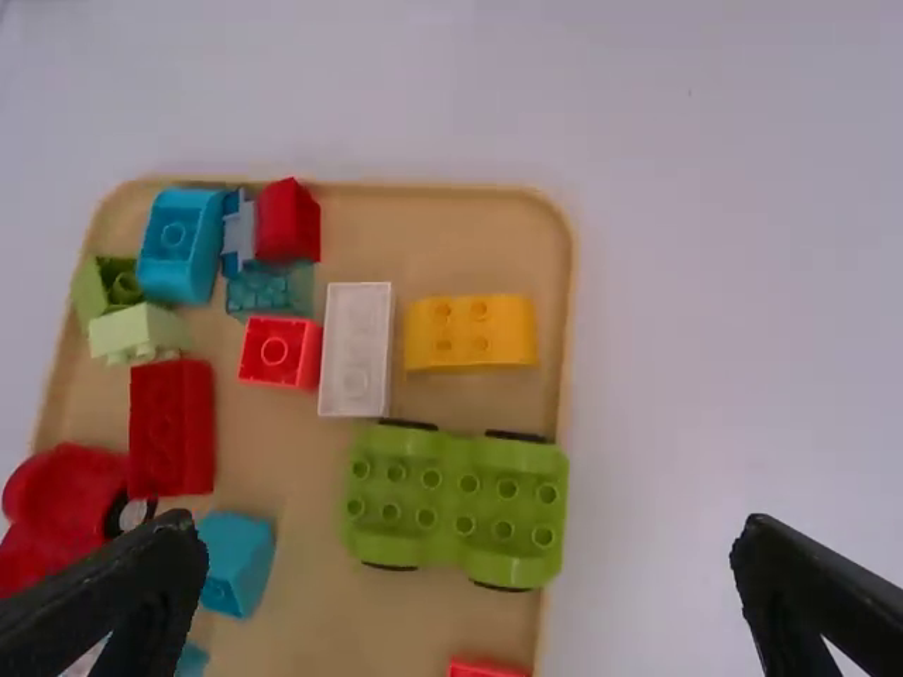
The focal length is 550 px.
What left-right shift would put the TCP in line with the yellow brick? Use mm. Return JSON. Positive means left.
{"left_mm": -2}
